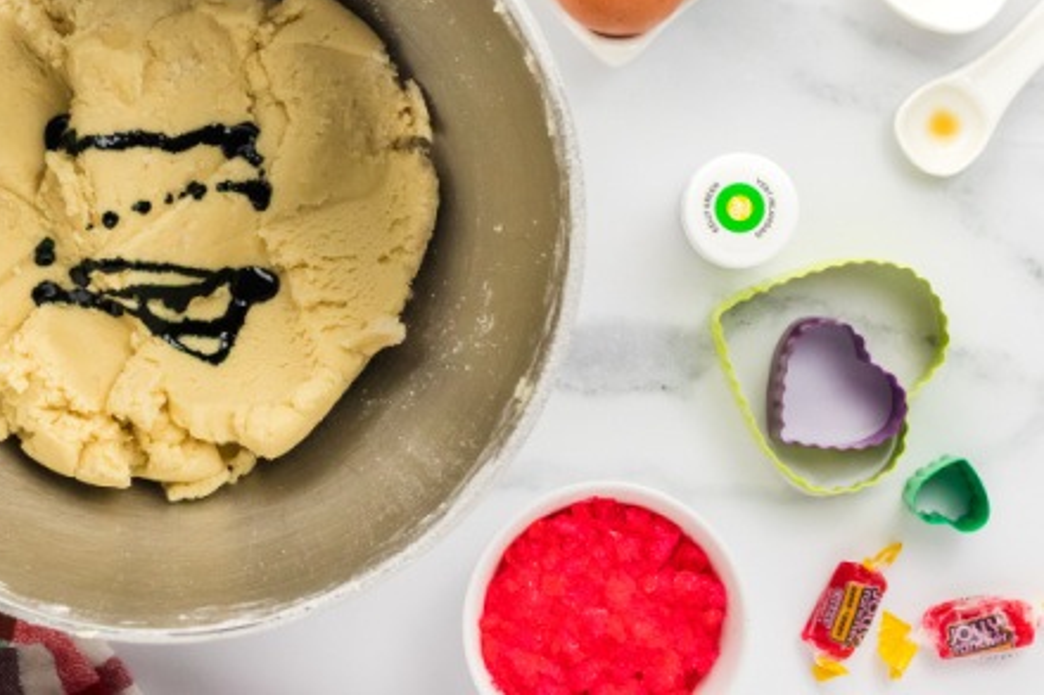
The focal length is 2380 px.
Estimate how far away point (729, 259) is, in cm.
73.8
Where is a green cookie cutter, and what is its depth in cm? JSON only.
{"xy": [869, 314], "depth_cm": 75.7}
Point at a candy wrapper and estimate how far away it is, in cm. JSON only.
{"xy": [962, 632], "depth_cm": 75.2}
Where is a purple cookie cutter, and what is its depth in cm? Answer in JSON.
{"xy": [831, 390], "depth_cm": 75.0}
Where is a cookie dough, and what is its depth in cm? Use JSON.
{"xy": [155, 214], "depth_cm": 69.8}
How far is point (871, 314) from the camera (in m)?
0.76
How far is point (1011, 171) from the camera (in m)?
0.75
